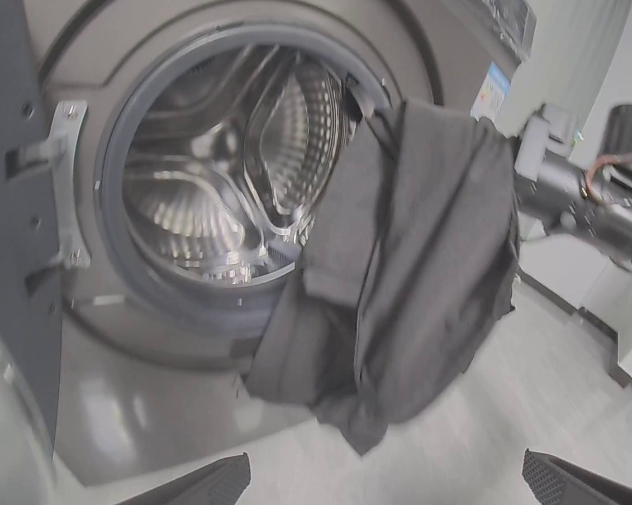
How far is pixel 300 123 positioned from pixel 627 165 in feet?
1.780

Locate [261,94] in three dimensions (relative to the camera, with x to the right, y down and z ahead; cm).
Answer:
(-10.1, -27.6, 49.8)

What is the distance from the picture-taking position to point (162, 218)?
20.77 inches

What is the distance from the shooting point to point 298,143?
0.597 m

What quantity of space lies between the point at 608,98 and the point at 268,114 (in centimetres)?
265.7

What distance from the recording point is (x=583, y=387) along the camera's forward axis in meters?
0.854

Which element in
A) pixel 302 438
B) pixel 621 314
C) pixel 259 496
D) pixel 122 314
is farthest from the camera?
pixel 621 314

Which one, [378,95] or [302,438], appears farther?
[302,438]

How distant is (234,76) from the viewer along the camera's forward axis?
1.522ft

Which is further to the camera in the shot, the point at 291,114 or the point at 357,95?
the point at 291,114

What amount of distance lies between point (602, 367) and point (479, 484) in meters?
1.462

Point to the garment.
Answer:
[402, 262]

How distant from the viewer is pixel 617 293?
5.120 feet

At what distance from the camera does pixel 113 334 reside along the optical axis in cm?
27.4

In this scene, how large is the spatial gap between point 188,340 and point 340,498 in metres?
0.391

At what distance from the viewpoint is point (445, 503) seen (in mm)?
396

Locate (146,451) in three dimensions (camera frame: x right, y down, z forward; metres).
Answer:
(-0.268, 0.274, 0.346)

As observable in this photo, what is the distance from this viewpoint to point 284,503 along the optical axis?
1.266 feet
